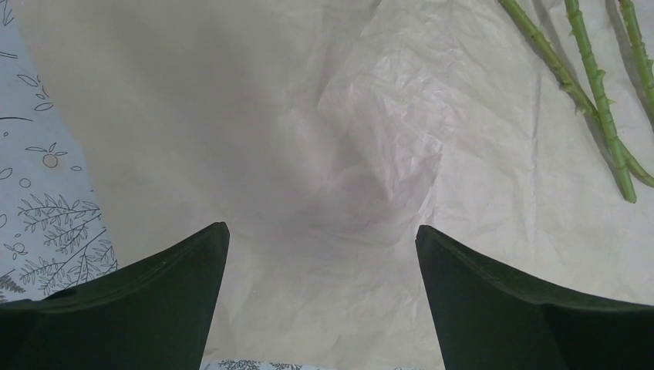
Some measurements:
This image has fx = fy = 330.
### How much does the wrist need to advance for the fingertips to be even with the paper at column 332, row 122? Answer in a sentence.
The fingertips would draw level with the paper at column 332, row 122 after a forward move of 0.061m.

### Give the lateral move that would center the gripper on the paper at column 332, row 122. Answer in a sentence.
Measured sideways from the fingers, the position of the paper at column 332, row 122 is 0.004m to the right.

